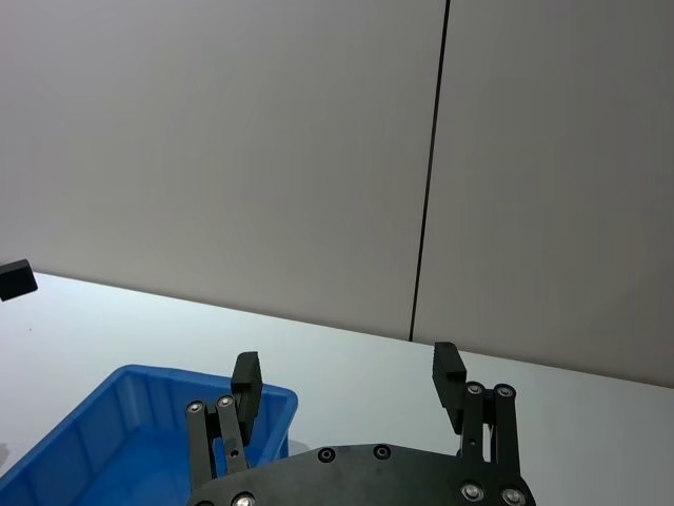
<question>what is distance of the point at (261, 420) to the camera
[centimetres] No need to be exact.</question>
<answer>38</answer>
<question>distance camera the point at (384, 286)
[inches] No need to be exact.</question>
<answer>22</answer>
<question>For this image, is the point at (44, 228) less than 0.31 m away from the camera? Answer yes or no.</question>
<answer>No</answer>
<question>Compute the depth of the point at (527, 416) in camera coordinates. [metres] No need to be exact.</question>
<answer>0.45</answer>
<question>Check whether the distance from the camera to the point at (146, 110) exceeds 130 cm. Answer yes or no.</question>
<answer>No</answer>
